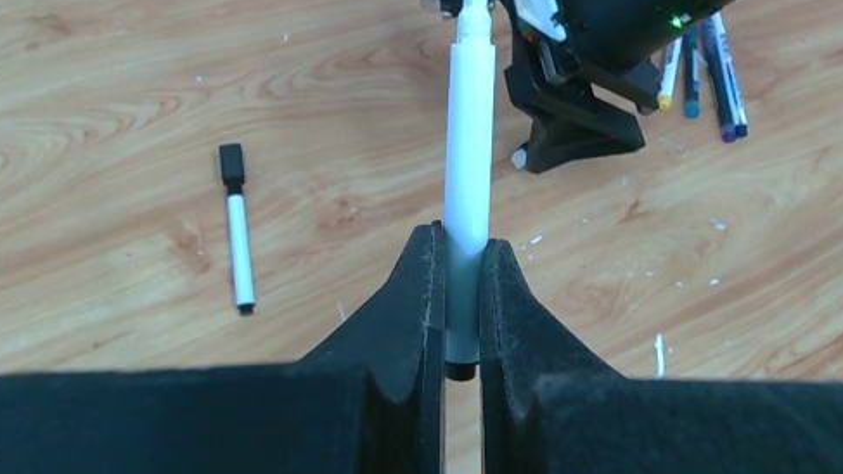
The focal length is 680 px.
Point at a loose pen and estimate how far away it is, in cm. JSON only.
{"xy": [239, 244], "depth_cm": 38.9}
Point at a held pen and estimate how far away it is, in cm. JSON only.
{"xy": [468, 140], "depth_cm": 13.3}
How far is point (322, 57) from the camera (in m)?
0.466
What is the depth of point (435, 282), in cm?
11.0
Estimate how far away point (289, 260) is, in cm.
39.9
